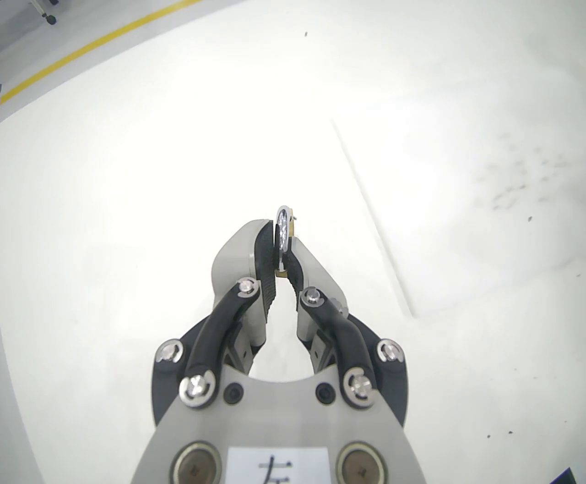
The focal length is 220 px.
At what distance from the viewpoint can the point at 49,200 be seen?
212mm

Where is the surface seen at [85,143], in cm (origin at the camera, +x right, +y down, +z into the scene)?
(-21.6, -10.7, 22.4)

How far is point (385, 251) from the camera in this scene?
187 millimetres

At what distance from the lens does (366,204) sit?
195 millimetres

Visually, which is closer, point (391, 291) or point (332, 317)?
point (332, 317)

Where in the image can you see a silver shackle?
(282, 228)

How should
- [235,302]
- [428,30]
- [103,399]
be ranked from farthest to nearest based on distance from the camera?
[428,30] → [103,399] → [235,302]

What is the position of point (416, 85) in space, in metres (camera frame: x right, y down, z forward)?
(0.136, -0.162, 0.217)

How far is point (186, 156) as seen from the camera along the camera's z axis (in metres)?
0.214

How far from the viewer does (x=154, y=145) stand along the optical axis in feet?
0.716

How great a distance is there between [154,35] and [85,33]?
61.0cm

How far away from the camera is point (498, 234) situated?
183 millimetres

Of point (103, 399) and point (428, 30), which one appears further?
point (428, 30)

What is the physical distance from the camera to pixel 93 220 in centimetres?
20.6

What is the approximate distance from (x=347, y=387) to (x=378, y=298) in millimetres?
129

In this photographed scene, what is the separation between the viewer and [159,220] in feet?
0.665

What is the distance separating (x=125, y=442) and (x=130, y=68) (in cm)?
38.4

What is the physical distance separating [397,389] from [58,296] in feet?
0.917
